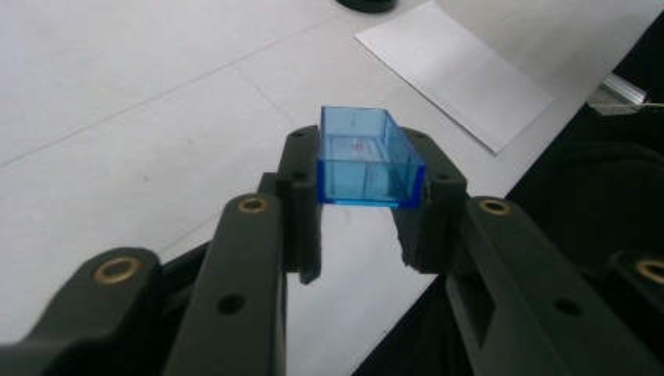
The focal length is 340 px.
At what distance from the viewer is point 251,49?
256 millimetres

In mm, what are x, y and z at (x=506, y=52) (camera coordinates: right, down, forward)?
(161, -126, 312)

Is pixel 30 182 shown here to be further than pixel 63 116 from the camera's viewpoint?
No

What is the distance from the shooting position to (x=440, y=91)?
10.62 inches

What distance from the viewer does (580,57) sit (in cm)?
33.2

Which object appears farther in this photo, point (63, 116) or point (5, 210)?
point (63, 116)

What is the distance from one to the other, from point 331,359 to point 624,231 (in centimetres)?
20.7

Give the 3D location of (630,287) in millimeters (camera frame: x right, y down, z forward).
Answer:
(54, 18, 61)

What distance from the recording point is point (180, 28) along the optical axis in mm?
253

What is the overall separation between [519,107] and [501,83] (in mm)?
27

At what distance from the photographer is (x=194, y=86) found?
0.23 meters

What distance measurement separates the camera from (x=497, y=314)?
63 mm

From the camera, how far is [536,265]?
0.06 meters

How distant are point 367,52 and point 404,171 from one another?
0.711ft

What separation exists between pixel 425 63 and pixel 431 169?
222 millimetres

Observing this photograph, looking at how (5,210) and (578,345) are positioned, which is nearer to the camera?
(578,345)

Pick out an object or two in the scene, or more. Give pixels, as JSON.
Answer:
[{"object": "clear blue cap", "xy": [365, 166]}]

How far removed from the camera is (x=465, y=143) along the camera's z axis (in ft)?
0.81
